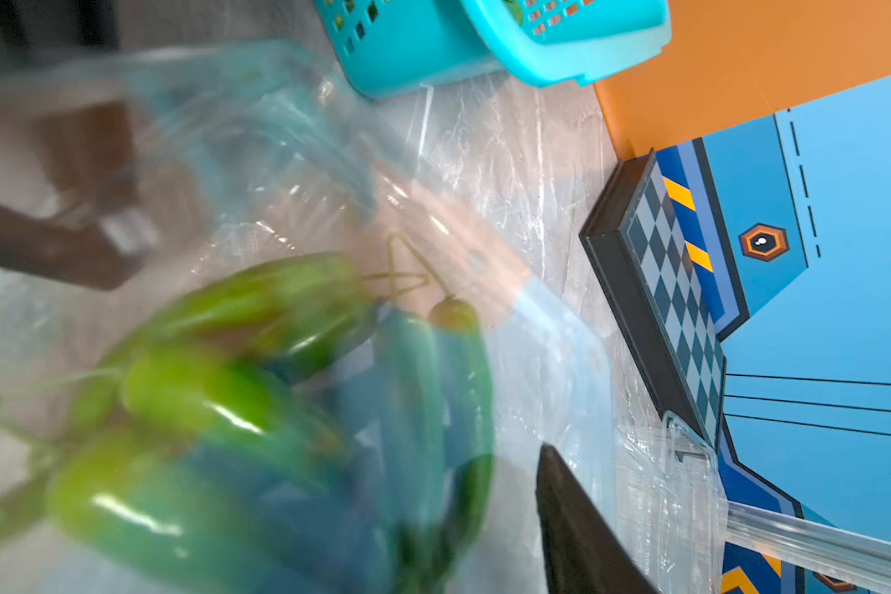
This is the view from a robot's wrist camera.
[request] Say how the jaws should travel, in their own frame, to arrive at the teal basket near (414, 14). (in centimetres) Leave out the unit. Count left and up and forward as positive.
[reply] [1.9, 10.2, 11.1]
